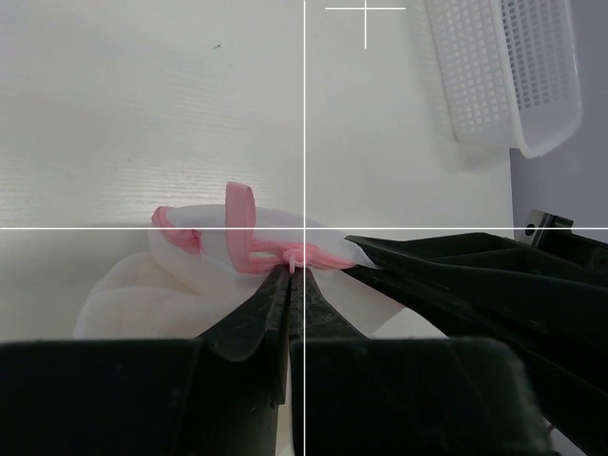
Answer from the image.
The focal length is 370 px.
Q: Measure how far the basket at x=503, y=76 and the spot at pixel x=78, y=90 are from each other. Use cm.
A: 45.2 cm
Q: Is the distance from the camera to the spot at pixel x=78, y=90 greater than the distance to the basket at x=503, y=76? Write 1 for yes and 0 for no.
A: 0
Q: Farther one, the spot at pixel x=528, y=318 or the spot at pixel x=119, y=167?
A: the spot at pixel x=119, y=167
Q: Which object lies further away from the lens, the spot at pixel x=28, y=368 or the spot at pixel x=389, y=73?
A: the spot at pixel x=389, y=73
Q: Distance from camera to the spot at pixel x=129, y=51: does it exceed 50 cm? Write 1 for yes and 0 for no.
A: 0
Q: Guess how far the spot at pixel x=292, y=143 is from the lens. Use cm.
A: 36.6 cm
